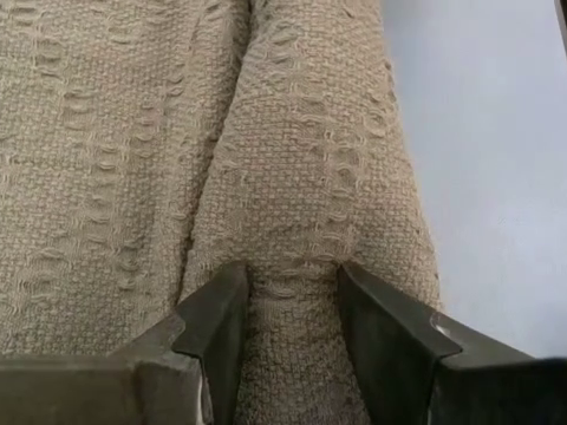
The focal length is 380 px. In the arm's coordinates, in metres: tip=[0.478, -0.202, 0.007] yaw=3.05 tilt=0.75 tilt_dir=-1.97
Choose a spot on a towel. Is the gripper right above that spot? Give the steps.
Towel: at (86, 152)
Going straight down, the gripper lands at: (290, 282)
Offset right in the image: about -0.064 m
Offset up in the image: about 0.047 m
Image right, in the arm's axes = (cos(yaw), sin(yaw)) = (cos(3.05), sin(3.05)) = (-0.996, 0.091)
Image up, in the arm's axes = (-sin(yaw), cos(yaw)) = (-0.091, -0.996)
Move = offset right * image right + offset up * image up = -0.064 * (-0.996, 0.091) + 0.047 * (-0.091, -0.996) = (0.059, -0.053) m
New position = tip + move = (0.478, -0.202) + (0.059, -0.053) = (0.537, -0.255) m
Distance to move = sqrt(0.059^2 + (-0.053)^2) = 0.079 m
Lined up (within 0.02 m)? 0.079 >= 0.02, so no
